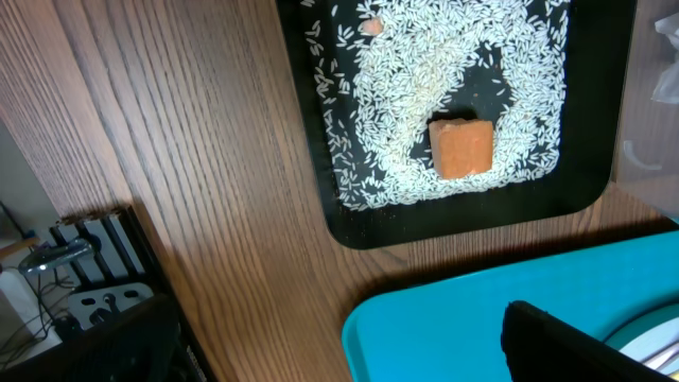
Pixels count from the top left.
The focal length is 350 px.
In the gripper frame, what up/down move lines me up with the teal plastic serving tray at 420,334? In the gripper's frame, the vertical correction needed to align with the teal plastic serving tray at 420,334 is 0.192 m down.
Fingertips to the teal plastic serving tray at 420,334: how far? The fingertips are 0.262 m from the teal plastic serving tray at 420,334.
